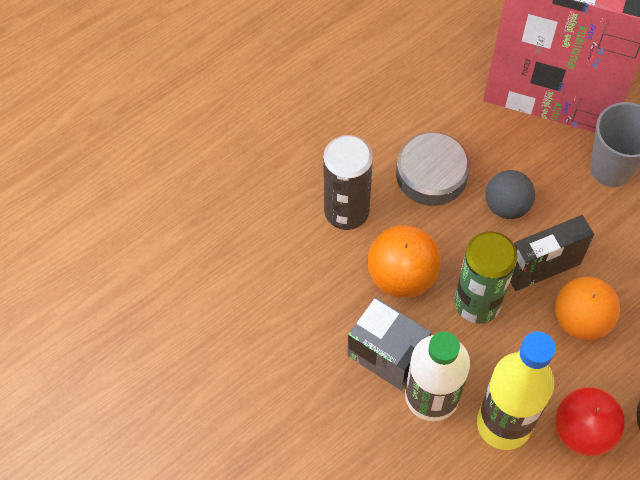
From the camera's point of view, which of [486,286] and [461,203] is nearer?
[486,286]

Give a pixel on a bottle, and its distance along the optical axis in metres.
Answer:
[437, 376], 1.174 metres

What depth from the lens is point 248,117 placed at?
1448mm

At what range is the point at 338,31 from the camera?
4.928ft

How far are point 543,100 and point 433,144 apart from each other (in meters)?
0.15

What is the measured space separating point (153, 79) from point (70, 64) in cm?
10.8

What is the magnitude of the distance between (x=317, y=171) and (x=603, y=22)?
374 millimetres

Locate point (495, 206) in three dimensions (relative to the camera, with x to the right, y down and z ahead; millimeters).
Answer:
(200, -38, 1351)

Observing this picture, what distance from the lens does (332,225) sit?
1377 mm

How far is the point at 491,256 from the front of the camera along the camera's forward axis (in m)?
1.22

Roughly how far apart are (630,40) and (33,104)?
0.71m

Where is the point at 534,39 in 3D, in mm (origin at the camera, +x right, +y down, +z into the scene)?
(238, -223, 1316)

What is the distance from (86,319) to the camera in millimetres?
1333

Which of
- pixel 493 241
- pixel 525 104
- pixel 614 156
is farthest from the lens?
pixel 525 104

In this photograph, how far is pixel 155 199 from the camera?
4.590 feet

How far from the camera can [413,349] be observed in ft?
4.08

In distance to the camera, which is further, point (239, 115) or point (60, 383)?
point (239, 115)

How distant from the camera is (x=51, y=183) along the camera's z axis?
1.41 meters
